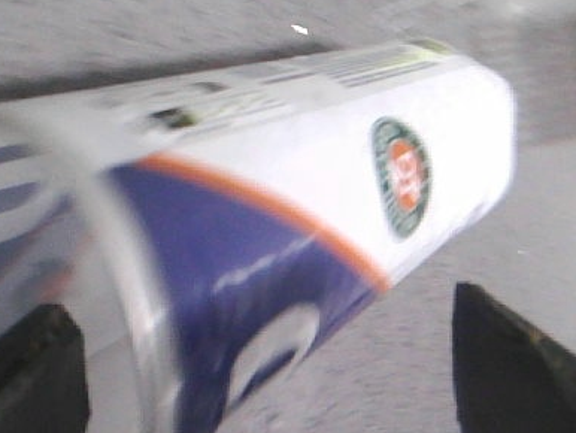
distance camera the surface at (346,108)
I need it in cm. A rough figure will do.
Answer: 16
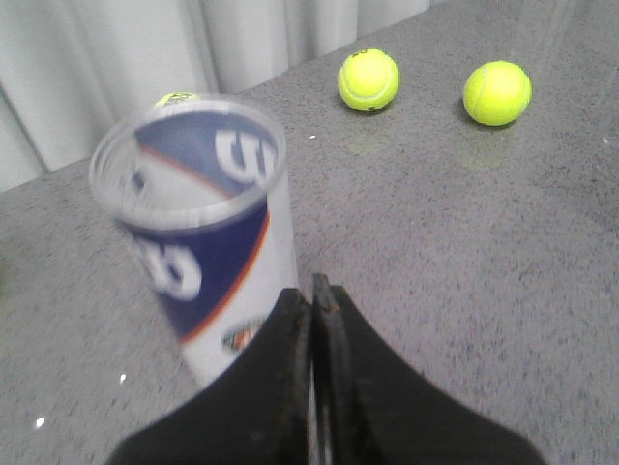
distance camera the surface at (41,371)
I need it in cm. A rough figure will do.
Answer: 35
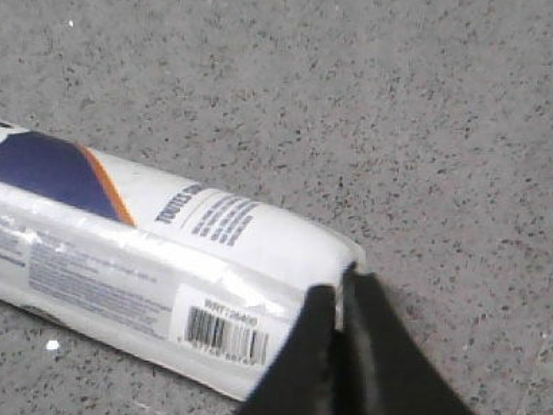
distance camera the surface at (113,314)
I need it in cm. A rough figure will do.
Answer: 29
